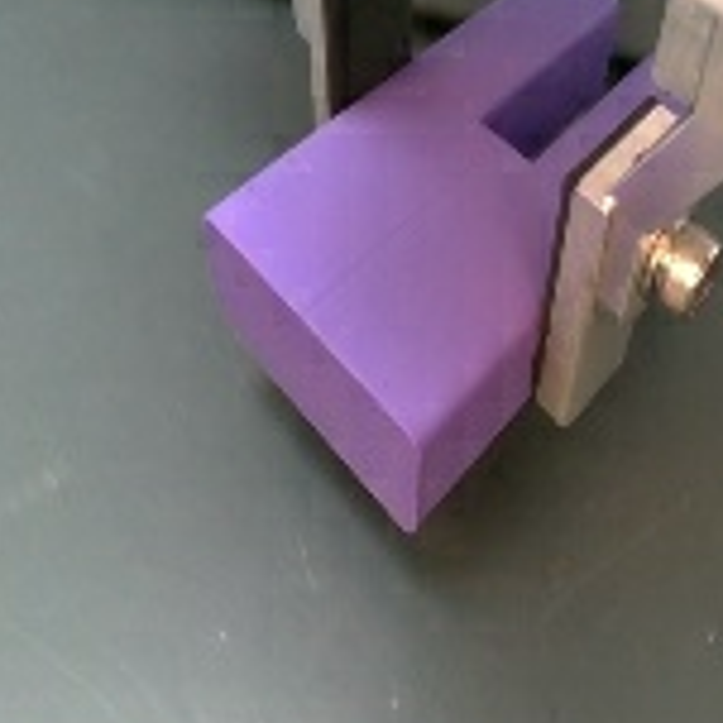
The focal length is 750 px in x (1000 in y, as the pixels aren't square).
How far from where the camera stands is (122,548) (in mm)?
144

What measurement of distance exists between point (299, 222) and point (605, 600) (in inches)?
3.04

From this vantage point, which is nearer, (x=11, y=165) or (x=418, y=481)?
(x=418, y=481)

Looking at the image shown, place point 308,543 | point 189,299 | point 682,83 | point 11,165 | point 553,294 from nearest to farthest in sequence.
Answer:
point 682,83 → point 553,294 → point 308,543 → point 189,299 → point 11,165

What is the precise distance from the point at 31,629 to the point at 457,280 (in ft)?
0.292

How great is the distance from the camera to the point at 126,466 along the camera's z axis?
0.499 feet

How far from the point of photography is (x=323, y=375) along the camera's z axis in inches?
5.03

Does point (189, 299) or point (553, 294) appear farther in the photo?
point (189, 299)

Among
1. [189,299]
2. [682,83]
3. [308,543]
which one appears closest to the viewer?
[682,83]

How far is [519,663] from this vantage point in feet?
0.430

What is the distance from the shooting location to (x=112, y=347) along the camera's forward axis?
0.548 ft

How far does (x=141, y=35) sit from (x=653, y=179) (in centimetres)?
16.3

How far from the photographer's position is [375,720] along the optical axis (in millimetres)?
127

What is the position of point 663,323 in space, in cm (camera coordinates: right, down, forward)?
(7.0, -0.7, 16.9)

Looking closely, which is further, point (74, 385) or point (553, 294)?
point (74, 385)

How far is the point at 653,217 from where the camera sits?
4.30 inches

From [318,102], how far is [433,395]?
62 millimetres

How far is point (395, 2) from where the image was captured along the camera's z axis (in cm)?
15.3

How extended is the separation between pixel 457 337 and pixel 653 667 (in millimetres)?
58

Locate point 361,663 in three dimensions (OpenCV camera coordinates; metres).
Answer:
(0.000, 0.040, 0.132)

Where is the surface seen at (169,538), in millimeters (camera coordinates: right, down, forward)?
(-36, 25, 144)

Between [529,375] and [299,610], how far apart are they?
2.07 inches

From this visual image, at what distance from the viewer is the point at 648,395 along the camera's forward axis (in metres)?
0.160
